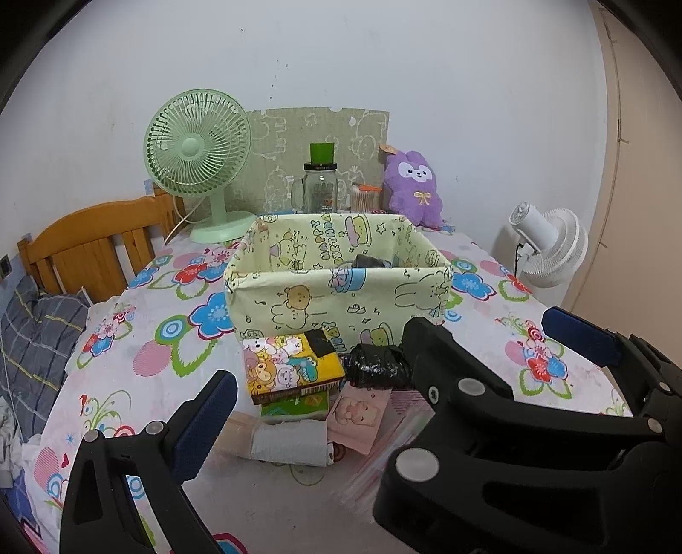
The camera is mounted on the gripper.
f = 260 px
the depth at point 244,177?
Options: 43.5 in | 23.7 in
23.7 in
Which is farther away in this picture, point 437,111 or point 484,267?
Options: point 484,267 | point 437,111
point 437,111
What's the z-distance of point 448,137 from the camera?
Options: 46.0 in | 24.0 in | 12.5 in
24.0 in
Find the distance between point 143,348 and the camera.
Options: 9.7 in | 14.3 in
9.7 in
